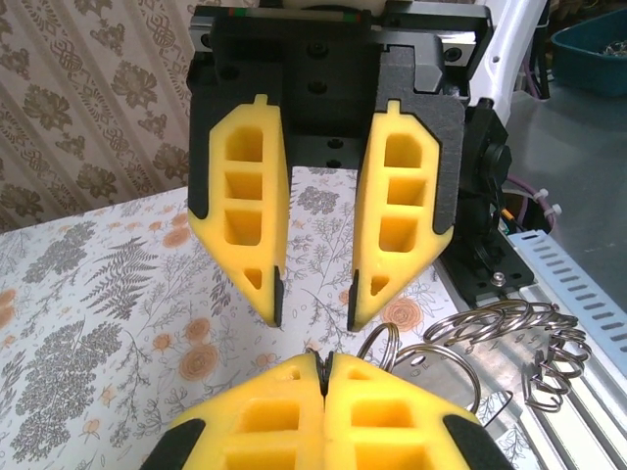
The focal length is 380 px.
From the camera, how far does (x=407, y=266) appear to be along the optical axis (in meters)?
0.106

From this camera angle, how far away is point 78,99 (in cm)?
57.9

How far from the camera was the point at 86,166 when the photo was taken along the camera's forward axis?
0.651 meters

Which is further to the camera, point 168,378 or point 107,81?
point 107,81

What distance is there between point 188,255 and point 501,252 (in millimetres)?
373

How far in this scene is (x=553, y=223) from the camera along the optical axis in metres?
0.416

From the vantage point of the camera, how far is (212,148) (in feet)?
0.355

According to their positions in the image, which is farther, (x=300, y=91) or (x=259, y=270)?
(x=300, y=91)

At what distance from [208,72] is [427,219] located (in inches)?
3.53

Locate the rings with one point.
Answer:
(460, 338)

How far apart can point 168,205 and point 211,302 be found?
24.3 cm

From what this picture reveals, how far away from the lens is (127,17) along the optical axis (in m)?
0.519

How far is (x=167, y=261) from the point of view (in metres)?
0.498

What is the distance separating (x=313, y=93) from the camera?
130mm

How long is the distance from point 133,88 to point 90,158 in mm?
152

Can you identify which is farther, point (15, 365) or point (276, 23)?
point (15, 365)

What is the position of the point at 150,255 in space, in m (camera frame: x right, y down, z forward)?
(-0.226, 0.026, 0.516)

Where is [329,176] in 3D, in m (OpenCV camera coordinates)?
(0.019, -0.088, 0.574)
